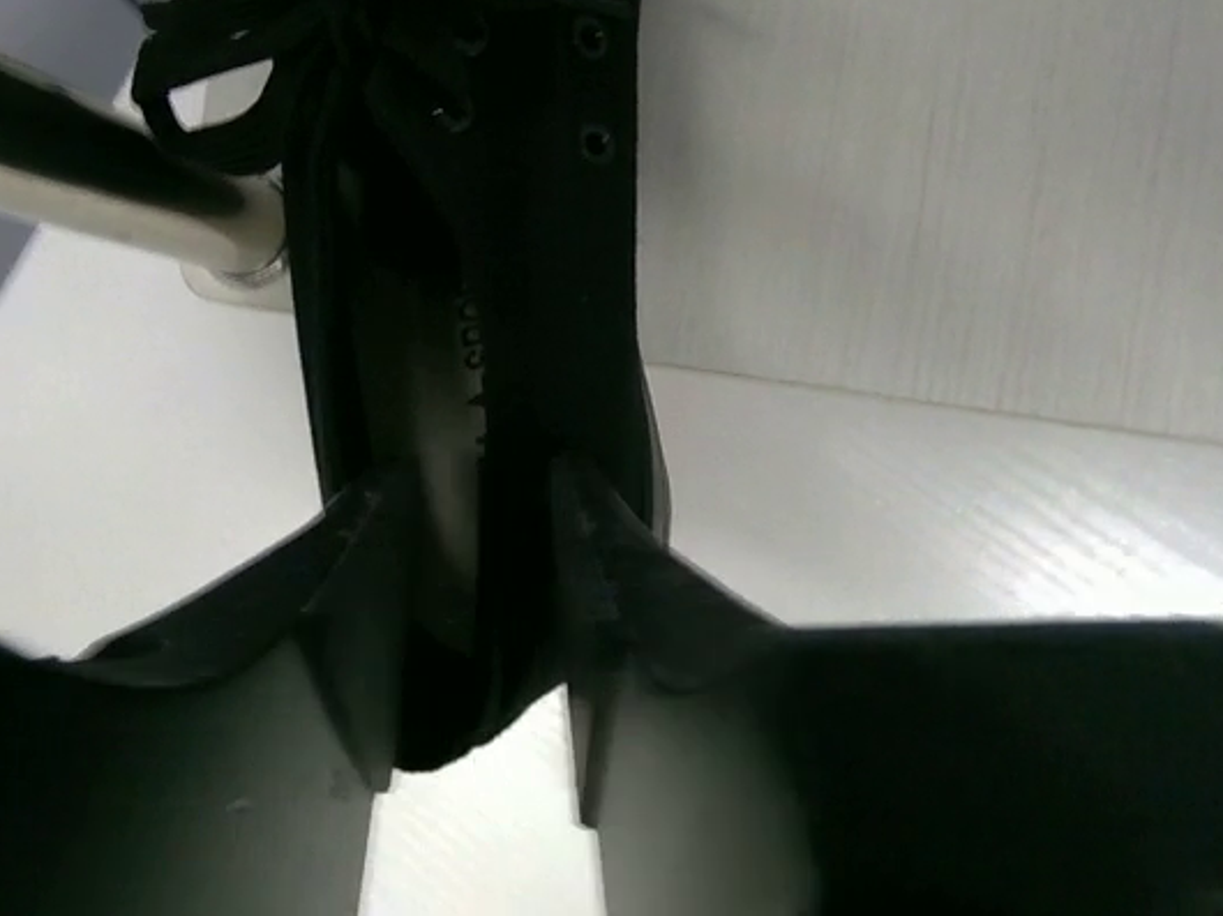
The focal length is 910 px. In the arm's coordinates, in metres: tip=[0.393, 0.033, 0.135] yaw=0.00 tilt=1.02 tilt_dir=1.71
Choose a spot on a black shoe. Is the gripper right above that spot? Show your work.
Black shoe: pixel (444, 5)
Spot straight below the gripper: (483, 473)
Error right in the picture ≈ -0.003 m
Error up in the picture ≈ 0.076 m
Picture right, in the arm's axes = (cos(yaw), sin(yaw)) = (cos(0.00), sin(0.00)) = (1.000, 0.000)
Picture up, in the arm's axes = (-sin(yaw), cos(yaw)) = (0.000, 1.000)
Move = error right × picture right + error up × picture up = -0.003 × (1.000, 0.000) + 0.076 × (0.000, 1.000) = (-0.003, 0.076) m
Goal = tip + move = (0.393, 0.033) + (-0.003, 0.076) = (0.390, 0.109) m
Distance to move = √((-0.003)² + 0.076²) = 0.076 m
Lined up (within 0.02 m)? 0.076 ≥ 0.02, so no
